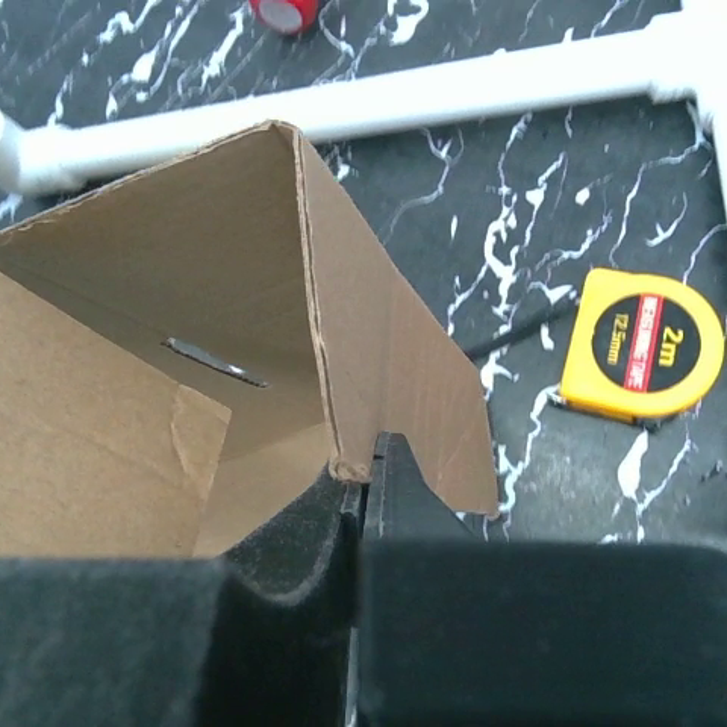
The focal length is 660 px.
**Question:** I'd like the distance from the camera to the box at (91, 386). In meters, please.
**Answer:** The box at (91, 386) sits 0.189 m from the camera.

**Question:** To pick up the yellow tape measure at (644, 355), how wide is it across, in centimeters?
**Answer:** The yellow tape measure at (644, 355) is approximately 5.5 cm in width.

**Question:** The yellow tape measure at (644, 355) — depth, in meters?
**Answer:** The distance from the camera to the yellow tape measure at (644, 355) is 0.251 m.

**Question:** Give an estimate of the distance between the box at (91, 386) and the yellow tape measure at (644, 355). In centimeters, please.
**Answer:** The box at (91, 386) and the yellow tape measure at (644, 355) sit about 19.2 cm from each other.

